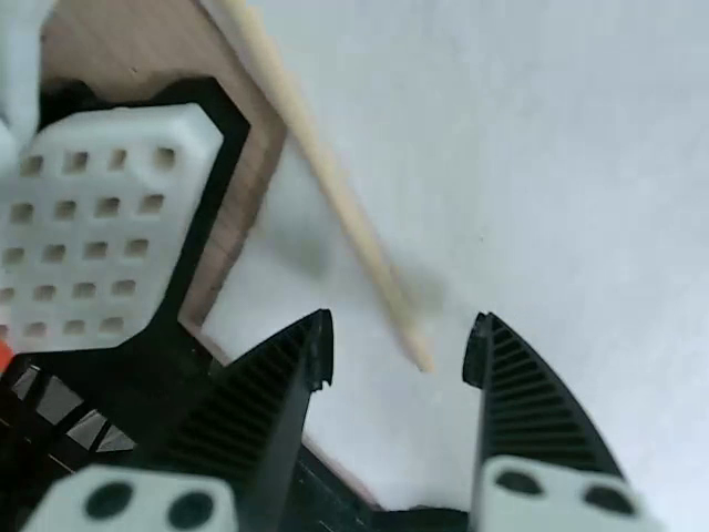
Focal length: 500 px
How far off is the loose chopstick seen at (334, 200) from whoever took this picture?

0.131 metres.

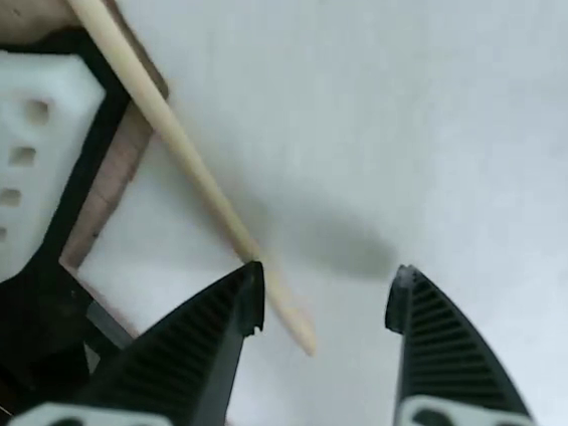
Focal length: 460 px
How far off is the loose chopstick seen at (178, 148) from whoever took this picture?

0.121 metres.

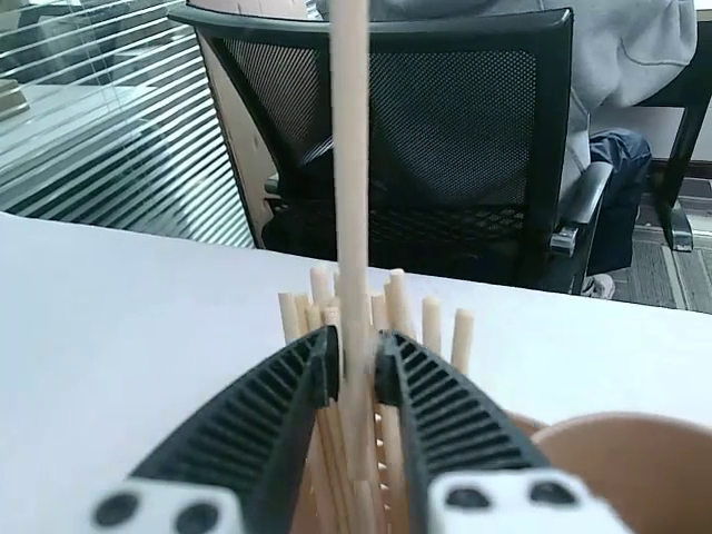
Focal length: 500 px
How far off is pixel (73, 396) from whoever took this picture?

0.371 metres.

